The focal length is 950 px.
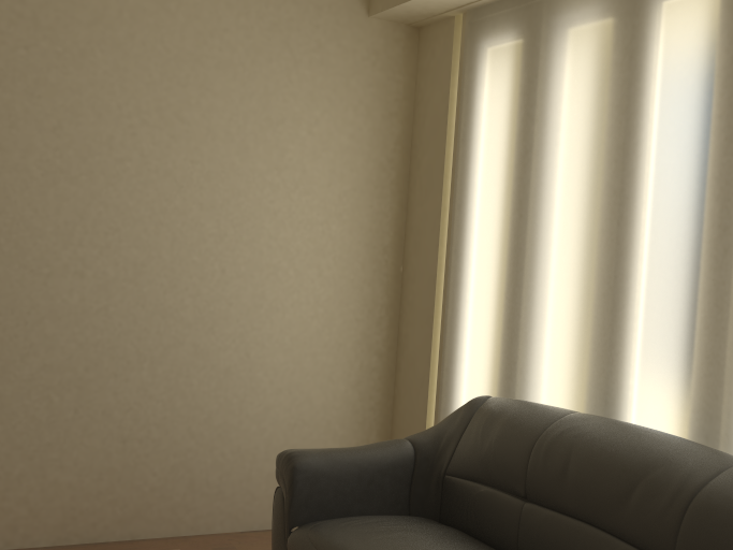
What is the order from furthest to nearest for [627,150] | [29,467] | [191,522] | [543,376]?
[191,522]
[29,467]
[543,376]
[627,150]

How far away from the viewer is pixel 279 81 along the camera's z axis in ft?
15.2

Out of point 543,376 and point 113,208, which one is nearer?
point 543,376

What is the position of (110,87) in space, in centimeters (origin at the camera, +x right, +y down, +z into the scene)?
(-116, -85, 426)

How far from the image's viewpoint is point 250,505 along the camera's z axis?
4699 mm

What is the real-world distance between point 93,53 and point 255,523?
7.78 ft

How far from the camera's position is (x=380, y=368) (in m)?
4.98

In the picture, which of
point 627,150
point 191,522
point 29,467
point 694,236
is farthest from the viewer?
point 191,522

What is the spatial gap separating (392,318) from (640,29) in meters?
2.08

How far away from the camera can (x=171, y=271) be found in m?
4.44

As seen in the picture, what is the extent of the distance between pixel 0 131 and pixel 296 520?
2080mm

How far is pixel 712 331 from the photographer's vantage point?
312cm

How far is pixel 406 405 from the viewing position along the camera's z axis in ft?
16.1

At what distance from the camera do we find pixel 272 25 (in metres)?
4.59

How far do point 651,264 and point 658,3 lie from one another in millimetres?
933

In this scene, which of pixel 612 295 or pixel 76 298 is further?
pixel 76 298

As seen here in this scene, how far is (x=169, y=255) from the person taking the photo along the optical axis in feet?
14.5

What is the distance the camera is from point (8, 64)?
4057 mm

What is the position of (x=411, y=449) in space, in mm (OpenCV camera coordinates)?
(179, 694, 3812)

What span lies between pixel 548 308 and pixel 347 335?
4.34 feet

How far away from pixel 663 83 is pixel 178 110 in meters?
2.19

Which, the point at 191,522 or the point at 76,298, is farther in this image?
the point at 191,522

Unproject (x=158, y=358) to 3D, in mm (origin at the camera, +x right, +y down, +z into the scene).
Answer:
(-973, 388, 4440)
